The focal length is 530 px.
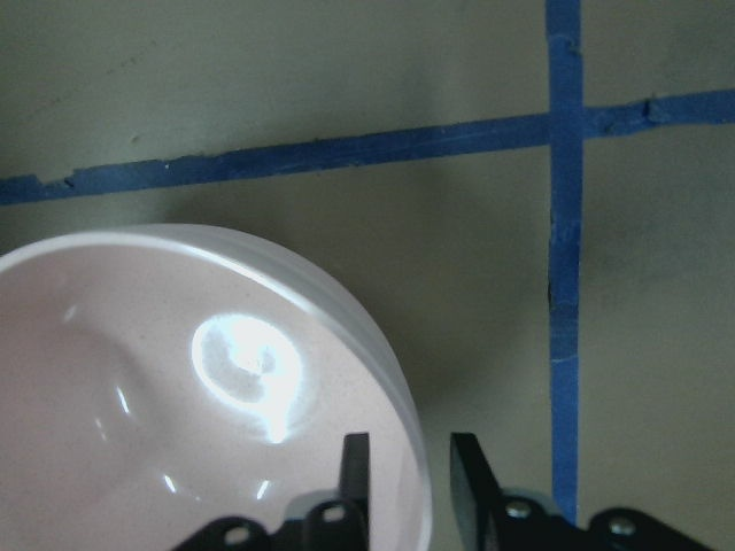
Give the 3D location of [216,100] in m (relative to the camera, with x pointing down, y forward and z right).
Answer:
(-0.057, 0.176, -0.052)

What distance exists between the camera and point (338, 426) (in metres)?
0.21

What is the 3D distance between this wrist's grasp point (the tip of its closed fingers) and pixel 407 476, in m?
0.004

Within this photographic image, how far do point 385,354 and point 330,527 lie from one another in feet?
0.18

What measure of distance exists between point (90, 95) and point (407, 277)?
12.6cm

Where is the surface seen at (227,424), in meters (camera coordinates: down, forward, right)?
(0.063, 0.218, -0.060)

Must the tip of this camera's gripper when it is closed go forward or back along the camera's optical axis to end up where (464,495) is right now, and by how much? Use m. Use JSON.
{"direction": "back", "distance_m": 0.026}

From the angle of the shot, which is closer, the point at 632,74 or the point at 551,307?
the point at 632,74

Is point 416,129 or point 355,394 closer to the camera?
point 416,129

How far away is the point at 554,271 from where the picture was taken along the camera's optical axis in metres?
0.18

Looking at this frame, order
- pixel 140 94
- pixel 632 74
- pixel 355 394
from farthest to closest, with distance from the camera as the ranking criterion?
pixel 355 394 > pixel 140 94 > pixel 632 74

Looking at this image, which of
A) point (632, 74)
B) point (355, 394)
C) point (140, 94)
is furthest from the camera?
point (355, 394)

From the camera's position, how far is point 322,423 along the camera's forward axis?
0.689ft

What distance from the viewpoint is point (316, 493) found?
21.3cm

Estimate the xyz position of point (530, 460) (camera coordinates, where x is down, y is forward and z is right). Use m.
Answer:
(0.075, 0.211, 0.062)

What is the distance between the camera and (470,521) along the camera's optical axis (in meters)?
0.13

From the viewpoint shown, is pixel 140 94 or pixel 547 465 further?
pixel 547 465

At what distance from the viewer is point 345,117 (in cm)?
17.3

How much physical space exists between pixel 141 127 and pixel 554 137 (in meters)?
0.14

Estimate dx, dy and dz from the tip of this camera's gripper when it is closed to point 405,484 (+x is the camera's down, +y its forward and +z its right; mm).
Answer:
(6, 4, -1)

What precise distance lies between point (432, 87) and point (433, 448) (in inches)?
5.45

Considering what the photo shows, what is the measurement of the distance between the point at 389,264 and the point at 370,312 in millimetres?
20

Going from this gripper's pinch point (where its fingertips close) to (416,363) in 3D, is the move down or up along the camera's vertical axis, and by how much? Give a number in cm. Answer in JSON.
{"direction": "up", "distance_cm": 2.5}

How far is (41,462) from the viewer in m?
0.18

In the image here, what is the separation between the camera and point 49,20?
0.569 feet

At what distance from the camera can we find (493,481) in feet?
0.42

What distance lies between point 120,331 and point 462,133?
5.56 inches
